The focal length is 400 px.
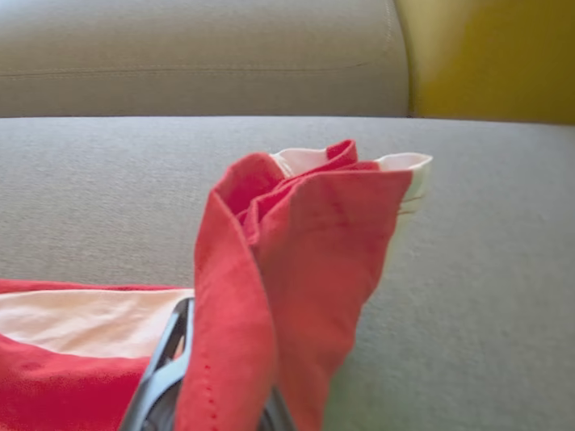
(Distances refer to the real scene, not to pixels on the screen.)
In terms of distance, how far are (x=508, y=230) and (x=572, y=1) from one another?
0.21m

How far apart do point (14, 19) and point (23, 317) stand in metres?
0.51

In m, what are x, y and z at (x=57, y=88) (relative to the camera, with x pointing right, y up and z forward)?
(-0.263, 0.150, 0.432)

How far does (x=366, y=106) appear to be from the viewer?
468 mm

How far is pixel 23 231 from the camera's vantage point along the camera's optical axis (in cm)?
21.7

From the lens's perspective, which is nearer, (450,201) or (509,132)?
(450,201)

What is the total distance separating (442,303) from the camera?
0.21m

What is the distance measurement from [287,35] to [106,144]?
0.27 m

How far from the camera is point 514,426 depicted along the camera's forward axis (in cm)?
17.8

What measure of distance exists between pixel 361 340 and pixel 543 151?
0.21 metres

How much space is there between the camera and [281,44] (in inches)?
18.04

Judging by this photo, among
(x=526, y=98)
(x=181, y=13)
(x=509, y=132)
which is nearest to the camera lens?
(x=509, y=132)

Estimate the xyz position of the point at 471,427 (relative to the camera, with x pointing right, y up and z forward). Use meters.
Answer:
(0.074, -0.086, 0.175)

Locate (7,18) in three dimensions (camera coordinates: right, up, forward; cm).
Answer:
(-36.9, 26.8, 48.5)

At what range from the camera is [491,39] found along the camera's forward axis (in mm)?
379

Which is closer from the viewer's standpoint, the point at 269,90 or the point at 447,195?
the point at 447,195

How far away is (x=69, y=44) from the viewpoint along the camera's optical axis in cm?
44.1

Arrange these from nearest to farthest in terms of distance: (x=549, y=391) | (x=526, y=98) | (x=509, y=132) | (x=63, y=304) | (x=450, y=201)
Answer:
(x=63, y=304), (x=549, y=391), (x=450, y=201), (x=509, y=132), (x=526, y=98)

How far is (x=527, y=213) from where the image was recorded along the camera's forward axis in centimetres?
26.7

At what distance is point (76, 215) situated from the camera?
22.9 centimetres

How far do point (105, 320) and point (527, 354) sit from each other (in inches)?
7.42

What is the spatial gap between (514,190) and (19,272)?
0.30 meters

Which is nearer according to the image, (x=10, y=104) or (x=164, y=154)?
(x=164, y=154)
